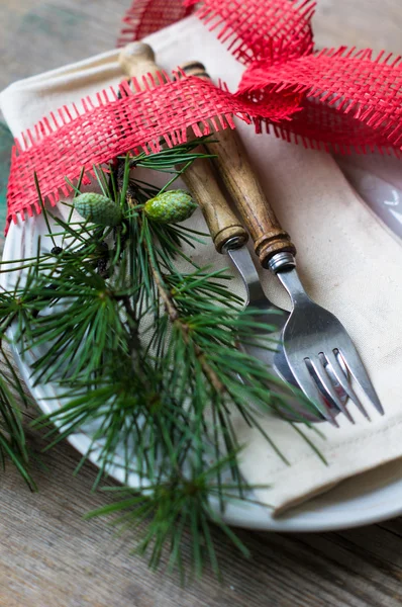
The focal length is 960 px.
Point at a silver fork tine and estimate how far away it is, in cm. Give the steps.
Location: (344, 381)
Opposite edges: (326, 352), (369, 420)
Apparent size = sqrt((369 - 326)^2 + (420 - 352)^2) = 80 px
Real size: about 3.5 cm
Depth = focal length * real size / apparent size = 960 * 3.5 / 80 = 42.0 cm
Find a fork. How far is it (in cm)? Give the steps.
Location: (307, 319)
Opposite edges: (198, 64), (353, 422)
Apparent size = sqrt((353 - 198)^2 + (422 - 64)^2) = 390 px
Real size: about 17.5 cm
Depth = focal length * real size / apparent size = 960 * 17.5 / 390 = 43.1 cm
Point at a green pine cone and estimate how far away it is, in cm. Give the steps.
Location: (171, 207)
Opposite edges: (144, 210), (195, 203)
Apparent size = sqrt((195 - 144)^2 + (210 - 203)^2) = 51 px
Real size: about 2.2 cm
Depth = focal length * real size / apparent size = 960 * 2.2 / 51 = 41.4 cm
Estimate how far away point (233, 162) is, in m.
0.467
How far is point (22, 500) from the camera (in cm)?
42.9
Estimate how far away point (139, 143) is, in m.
0.451
